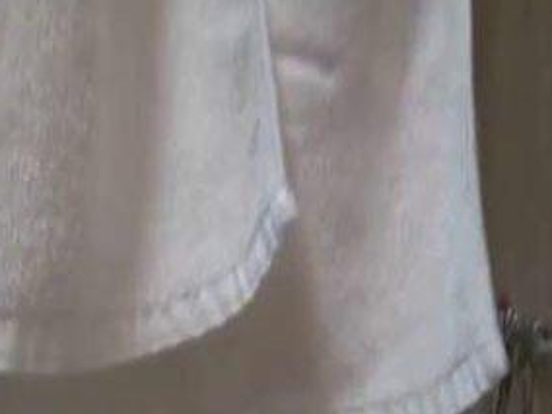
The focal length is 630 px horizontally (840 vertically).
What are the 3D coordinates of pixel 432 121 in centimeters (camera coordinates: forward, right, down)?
(31.8, 8.1, -3.3)

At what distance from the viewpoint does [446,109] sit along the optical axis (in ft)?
1.039

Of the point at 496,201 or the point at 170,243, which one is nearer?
the point at 170,243

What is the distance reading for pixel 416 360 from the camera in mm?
303

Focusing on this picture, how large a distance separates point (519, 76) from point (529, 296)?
269mm

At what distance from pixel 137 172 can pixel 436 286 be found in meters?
0.140

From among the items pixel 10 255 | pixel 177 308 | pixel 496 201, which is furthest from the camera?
pixel 496 201

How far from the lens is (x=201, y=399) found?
31.7 cm

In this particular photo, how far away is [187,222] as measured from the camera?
291 millimetres

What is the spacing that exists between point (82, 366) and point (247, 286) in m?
0.068

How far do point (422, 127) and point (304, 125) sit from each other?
0.211 feet

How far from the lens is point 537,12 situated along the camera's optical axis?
96.6 cm

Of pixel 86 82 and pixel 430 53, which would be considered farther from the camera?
pixel 430 53

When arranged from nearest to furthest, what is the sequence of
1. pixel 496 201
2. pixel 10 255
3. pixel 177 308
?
pixel 10 255 → pixel 177 308 → pixel 496 201

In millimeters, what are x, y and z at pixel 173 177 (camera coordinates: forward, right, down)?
(292, -42, -9)

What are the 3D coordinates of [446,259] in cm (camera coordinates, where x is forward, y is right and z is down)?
(29.5, 8.2, 1.8)

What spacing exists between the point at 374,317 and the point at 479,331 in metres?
0.054

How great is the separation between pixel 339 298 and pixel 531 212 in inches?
28.26

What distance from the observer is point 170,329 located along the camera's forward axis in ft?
0.936

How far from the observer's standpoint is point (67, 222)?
0.838 ft

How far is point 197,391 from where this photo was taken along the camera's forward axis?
0.315 metres

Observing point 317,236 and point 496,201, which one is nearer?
point 317,236

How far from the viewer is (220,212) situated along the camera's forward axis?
28.8 cm
